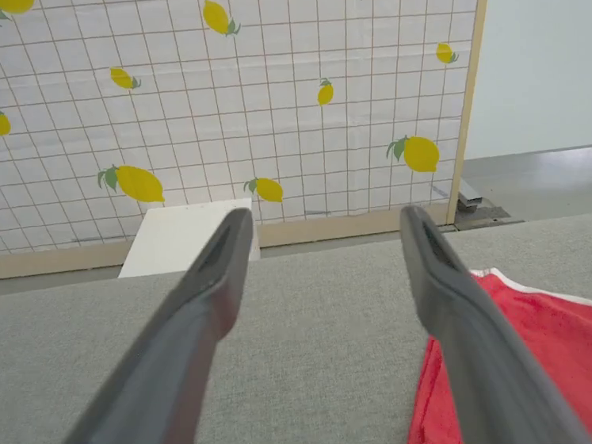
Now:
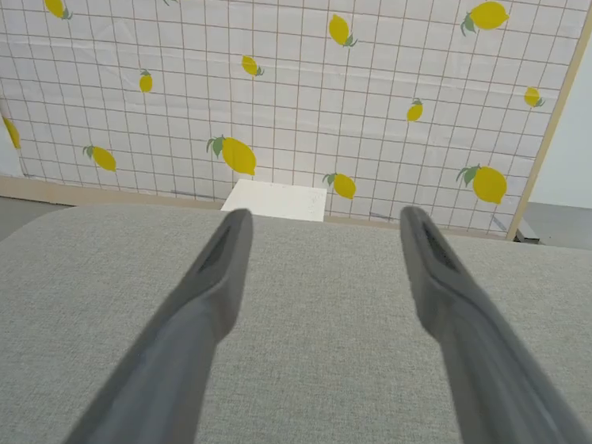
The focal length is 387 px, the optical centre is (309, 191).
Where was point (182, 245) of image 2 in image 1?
[17, 367]
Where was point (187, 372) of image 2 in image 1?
on the gripper
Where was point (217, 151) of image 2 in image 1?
[113, 184]
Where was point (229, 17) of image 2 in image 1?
[80, 26]
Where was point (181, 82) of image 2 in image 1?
[45, 115]
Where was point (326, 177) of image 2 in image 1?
[247, 184]
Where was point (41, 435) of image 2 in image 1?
out of view
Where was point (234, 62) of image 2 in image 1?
[101, 78]
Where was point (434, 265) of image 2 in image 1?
on the gripper
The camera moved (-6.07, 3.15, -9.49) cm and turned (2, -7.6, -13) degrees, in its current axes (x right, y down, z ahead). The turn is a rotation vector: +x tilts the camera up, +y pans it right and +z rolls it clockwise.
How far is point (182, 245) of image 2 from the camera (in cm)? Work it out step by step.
In image 1: (17, 367)
Lens distortion: too large to triangulate
Depth by eye ≈ 36.1 cm
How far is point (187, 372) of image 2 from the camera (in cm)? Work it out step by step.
In image 1: it moves with the camera, so can't triangulate
Depth by eye ≈ 6.9 cm
